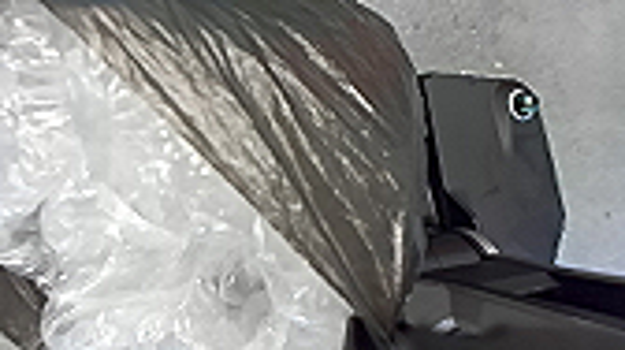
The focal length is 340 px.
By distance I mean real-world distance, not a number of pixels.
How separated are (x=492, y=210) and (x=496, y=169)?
69 mm

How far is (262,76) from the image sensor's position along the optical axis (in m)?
0.14

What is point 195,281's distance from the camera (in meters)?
0.15

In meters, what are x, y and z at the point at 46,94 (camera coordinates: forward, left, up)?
(0.141, 0.111, 0.034)

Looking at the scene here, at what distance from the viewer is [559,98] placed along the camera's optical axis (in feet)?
3.35

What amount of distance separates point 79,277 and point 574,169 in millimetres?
1259

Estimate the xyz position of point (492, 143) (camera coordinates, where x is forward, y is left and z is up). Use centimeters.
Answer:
(55.5, -29.7, 5.2)

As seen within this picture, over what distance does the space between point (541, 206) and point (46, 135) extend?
2.132 feet

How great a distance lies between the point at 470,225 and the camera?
49.4 centimetres

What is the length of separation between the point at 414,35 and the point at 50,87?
890mm

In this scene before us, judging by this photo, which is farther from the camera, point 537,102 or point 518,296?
point 537,102

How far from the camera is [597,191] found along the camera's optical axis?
1047 mm

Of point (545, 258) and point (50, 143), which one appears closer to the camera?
point (50, 143)

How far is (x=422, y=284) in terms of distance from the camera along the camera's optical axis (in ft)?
1.07

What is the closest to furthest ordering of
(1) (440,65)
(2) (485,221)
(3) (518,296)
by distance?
(3) (518,296) < (2) (485,221) < (1) (440,65)

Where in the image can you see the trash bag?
[318, 139]

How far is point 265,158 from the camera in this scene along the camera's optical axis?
0.13m

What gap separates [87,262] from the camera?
153mm
